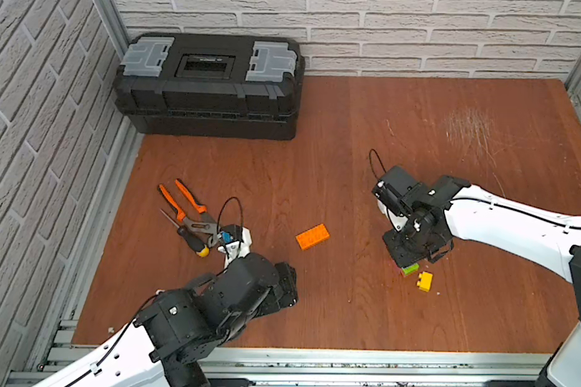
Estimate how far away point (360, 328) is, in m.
0.839
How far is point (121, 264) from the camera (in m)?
0.913
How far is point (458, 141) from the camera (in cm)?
111.2
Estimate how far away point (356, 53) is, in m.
1.202
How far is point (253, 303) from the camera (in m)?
0.598
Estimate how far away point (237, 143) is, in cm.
110.0
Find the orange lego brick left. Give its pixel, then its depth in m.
(318, 233), 0.943 m
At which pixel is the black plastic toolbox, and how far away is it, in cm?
(213, 85), 98.4 cm
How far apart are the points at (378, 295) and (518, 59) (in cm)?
73.5
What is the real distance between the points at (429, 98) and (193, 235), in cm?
67.8
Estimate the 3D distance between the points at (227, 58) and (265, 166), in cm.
26.4
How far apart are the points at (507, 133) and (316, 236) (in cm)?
54.6
